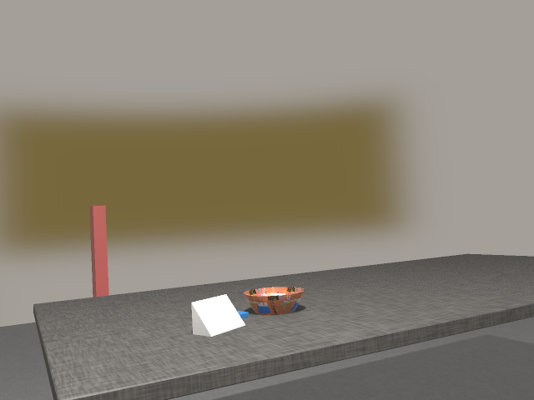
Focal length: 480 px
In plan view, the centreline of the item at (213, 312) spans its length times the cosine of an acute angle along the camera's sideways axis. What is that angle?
around 54 degrees
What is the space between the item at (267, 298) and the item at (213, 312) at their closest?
around 80mm
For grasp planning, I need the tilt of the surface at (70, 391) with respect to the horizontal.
around 0 degrees
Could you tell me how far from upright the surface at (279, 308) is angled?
around 33 degrees
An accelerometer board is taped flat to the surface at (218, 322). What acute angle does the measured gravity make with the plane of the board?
around 38 degrees
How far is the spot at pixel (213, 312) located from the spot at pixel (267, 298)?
around 156mm
